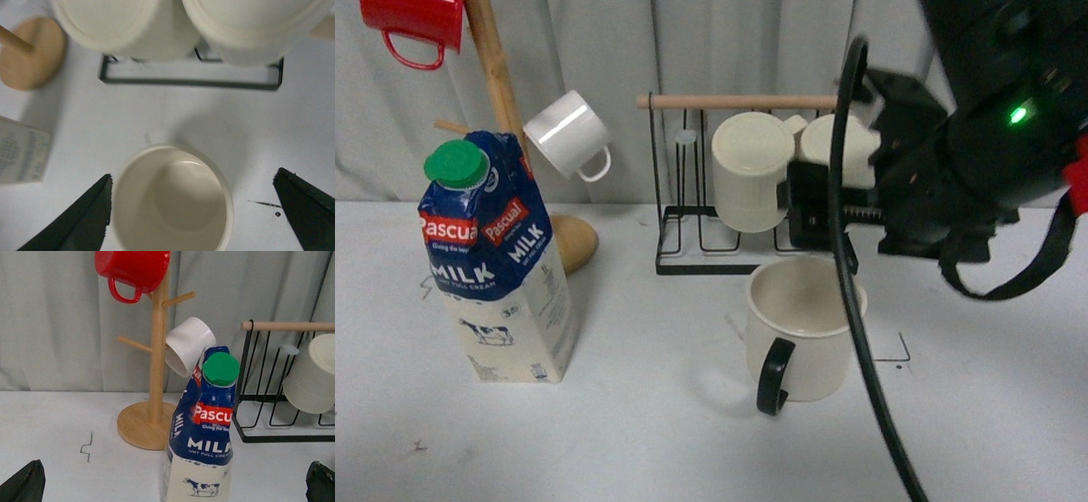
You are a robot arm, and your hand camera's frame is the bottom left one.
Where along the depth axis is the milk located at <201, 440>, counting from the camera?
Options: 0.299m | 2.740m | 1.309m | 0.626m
0.299m
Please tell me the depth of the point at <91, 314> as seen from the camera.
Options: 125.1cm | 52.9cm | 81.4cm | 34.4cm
52.9cm
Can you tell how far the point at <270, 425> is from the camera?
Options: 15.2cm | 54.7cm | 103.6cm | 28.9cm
54.7cm
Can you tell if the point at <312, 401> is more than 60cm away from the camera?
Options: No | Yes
No
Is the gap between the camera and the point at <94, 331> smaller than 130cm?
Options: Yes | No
Yes
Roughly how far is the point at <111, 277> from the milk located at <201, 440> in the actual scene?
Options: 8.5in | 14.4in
8.5in
